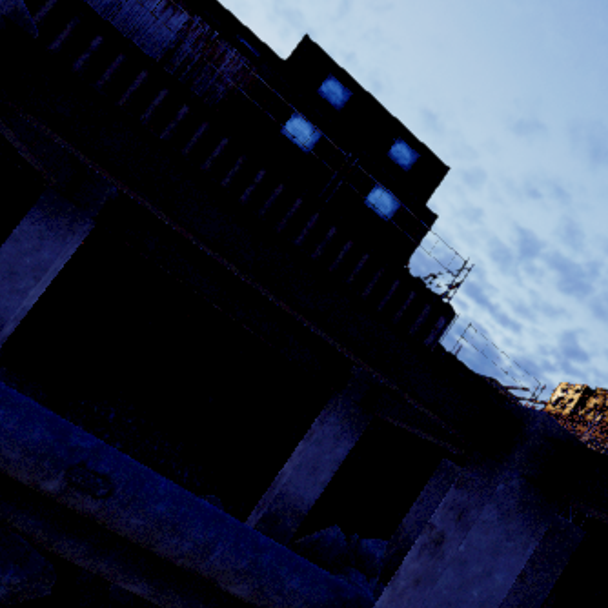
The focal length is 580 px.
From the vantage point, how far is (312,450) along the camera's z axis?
9037mm

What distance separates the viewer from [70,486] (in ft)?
18.2

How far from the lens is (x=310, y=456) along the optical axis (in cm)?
903

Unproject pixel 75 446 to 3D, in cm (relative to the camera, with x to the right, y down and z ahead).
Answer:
(-211, 138, 567)

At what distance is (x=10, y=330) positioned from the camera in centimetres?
874

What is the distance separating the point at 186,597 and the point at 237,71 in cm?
1358

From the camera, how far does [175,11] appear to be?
52.9 feet

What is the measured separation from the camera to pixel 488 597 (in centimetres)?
419

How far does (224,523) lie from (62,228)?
477 cm

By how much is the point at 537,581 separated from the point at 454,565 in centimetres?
711

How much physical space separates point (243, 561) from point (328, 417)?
3574 mm

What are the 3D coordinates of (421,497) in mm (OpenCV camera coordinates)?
(3205, 5287, 14999)

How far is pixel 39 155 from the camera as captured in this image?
261 inches

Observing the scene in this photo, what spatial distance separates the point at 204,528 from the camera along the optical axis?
5.80m

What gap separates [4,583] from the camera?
6.14 metres

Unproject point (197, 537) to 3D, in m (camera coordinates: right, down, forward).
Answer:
(-1.04, 2.35, 5.74)
